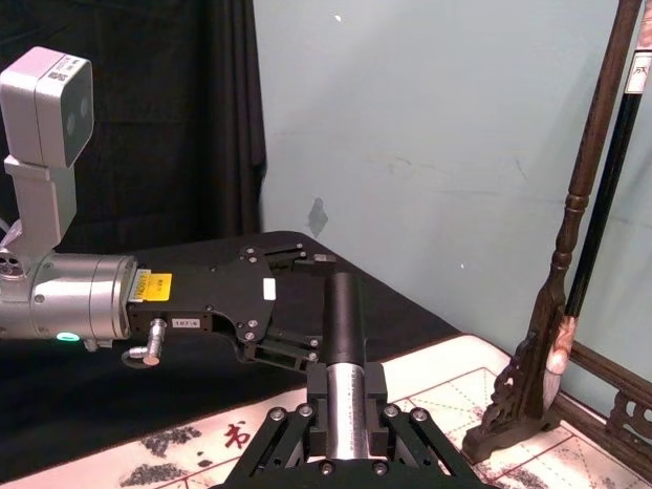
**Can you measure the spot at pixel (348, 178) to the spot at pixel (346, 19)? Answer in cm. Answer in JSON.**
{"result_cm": 22.4}

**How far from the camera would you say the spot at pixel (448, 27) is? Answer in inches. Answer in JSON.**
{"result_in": 17.9}

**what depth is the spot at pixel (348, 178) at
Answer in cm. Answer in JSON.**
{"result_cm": 63.3}

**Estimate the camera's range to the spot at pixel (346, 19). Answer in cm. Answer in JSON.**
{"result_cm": 57.7}

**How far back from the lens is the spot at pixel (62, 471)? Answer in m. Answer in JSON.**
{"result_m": 0.283}

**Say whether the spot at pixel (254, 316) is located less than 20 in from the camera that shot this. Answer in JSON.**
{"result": true}

